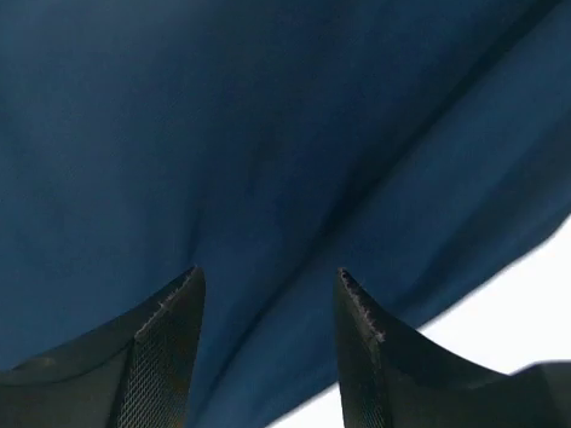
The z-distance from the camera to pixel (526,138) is 0.190 m.
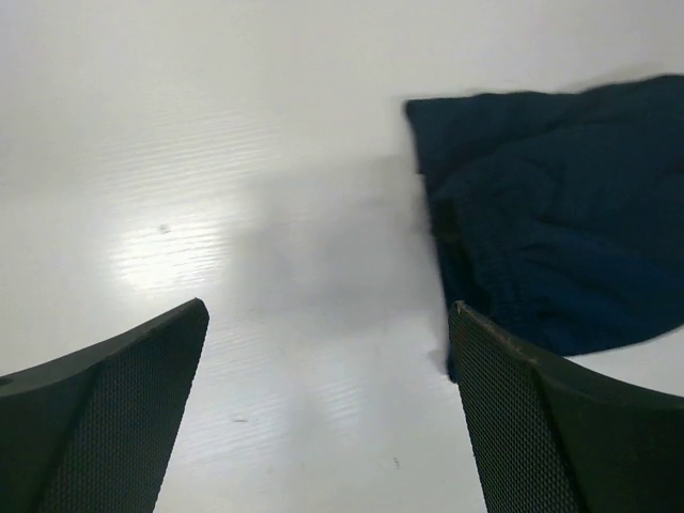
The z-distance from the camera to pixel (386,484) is 0.378 m.
